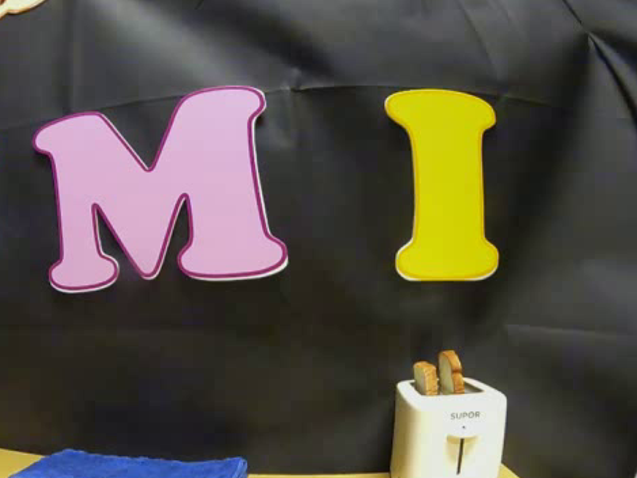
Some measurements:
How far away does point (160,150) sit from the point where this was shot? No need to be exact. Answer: Approximately 62 cm
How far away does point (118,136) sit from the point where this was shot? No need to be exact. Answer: Approximately 62 cm
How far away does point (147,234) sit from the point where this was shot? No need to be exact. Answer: Approximately 60 cm
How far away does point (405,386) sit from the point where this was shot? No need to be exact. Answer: Approximately 56 cm
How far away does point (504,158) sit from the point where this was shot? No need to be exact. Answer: Approximately 60 cm
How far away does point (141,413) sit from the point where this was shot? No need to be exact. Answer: Approximately 59 cm
